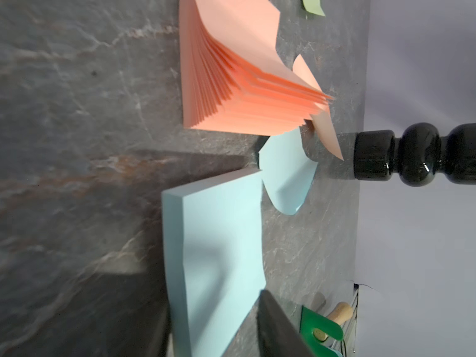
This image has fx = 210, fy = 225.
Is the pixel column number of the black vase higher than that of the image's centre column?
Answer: Yes
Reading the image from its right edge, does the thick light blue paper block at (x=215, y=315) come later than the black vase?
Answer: Yes
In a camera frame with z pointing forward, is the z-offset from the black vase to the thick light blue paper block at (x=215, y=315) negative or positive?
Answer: Negative
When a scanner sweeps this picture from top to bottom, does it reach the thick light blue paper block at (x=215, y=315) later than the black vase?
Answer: Yes
